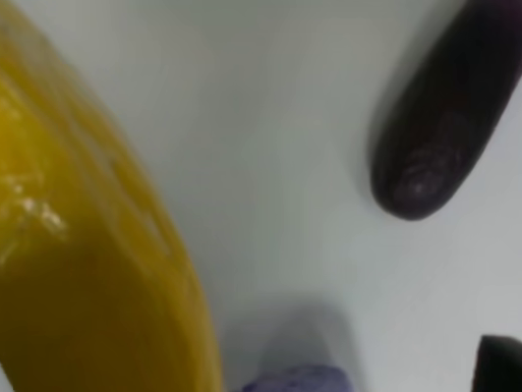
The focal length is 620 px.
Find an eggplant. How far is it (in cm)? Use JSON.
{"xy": [451, 112], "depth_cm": 27.5}
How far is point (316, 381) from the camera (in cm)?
27.2
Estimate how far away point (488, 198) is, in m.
0.303
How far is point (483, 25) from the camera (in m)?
0.277
